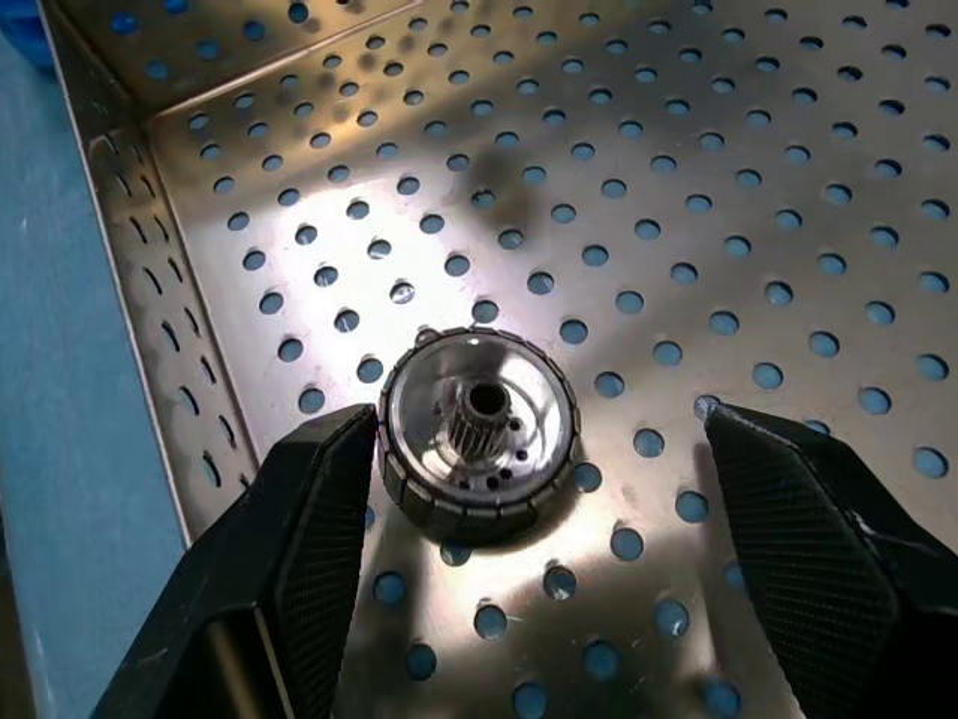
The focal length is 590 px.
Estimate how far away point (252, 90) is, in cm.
17.3
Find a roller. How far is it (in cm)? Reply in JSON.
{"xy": [481, 435], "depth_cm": 9.9}
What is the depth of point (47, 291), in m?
0.143
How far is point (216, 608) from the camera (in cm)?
5.7
